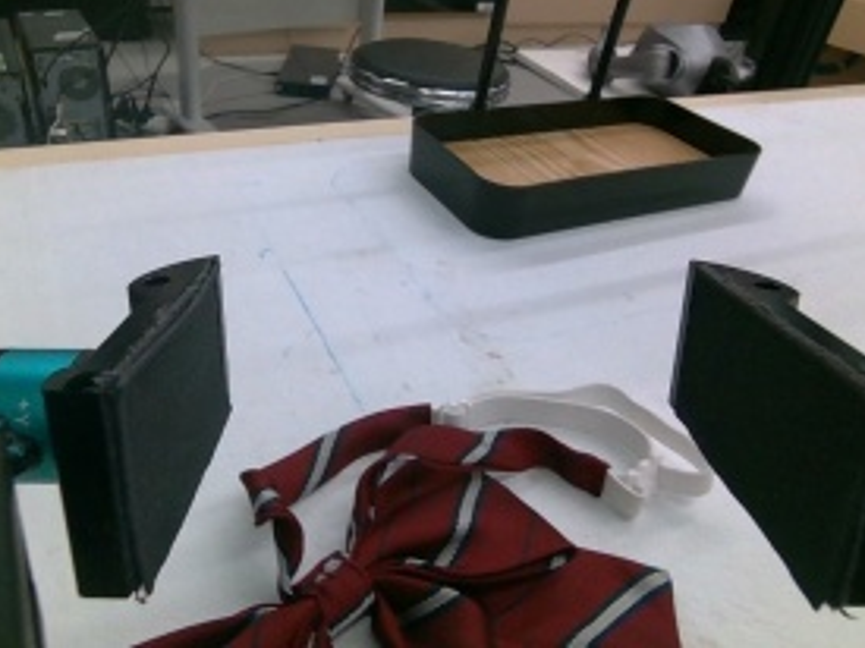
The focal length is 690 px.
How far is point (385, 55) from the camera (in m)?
1.362
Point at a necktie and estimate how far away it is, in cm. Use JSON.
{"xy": [460, 574], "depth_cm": 17.4}
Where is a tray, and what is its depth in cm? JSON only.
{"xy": [552, 187], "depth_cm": 34.1}
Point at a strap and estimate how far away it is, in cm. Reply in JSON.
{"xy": [592, 407], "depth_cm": 23.4}
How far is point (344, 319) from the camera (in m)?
0.281
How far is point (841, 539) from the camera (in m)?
0.070
